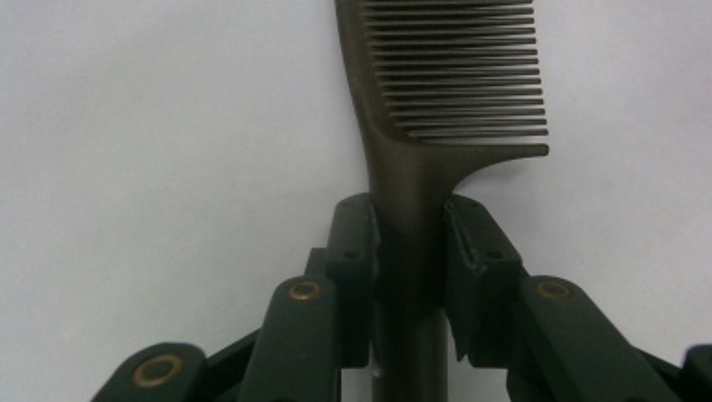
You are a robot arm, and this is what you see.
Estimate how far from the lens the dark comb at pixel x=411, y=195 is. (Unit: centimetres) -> 8.6
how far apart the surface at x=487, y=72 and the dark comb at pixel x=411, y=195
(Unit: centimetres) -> 3.4
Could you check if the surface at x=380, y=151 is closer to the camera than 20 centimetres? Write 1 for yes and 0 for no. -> 1
